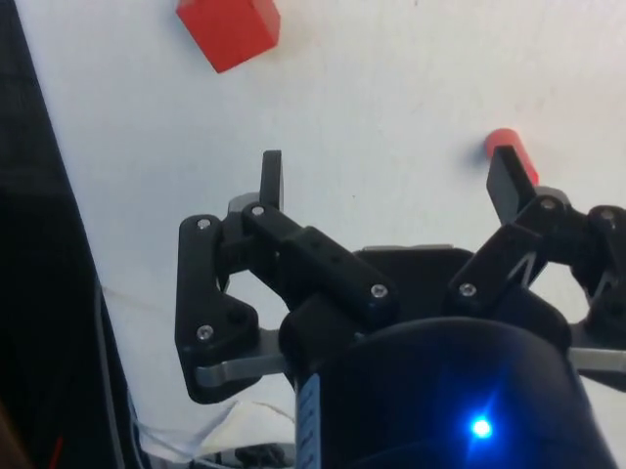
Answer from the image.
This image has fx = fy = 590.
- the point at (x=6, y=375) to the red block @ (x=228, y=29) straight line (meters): 1.012
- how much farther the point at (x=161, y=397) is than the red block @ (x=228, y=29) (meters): 0.372
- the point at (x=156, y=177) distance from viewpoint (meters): 0.541
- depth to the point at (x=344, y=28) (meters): 0.449
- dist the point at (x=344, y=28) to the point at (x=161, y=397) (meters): 0.528
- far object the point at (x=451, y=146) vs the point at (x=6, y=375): point at (x=6, y=375)
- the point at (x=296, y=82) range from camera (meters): 0.478
